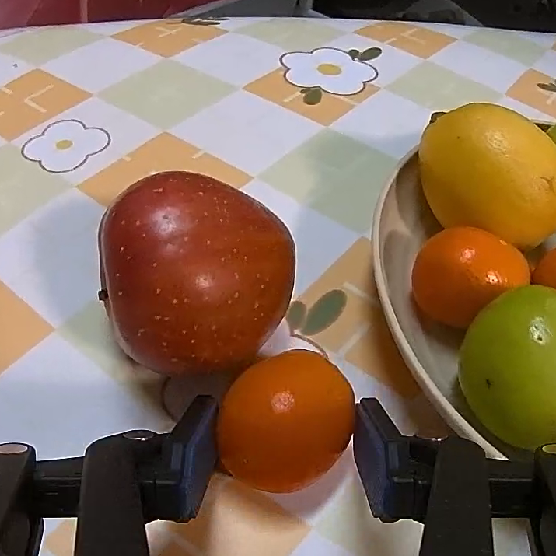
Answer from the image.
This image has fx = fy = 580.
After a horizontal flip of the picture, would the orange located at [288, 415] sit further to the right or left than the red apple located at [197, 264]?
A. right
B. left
B
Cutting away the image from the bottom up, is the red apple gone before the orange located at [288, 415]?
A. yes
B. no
B
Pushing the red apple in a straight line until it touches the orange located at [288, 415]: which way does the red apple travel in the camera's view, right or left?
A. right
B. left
A
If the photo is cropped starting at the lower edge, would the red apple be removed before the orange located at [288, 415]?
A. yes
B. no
B
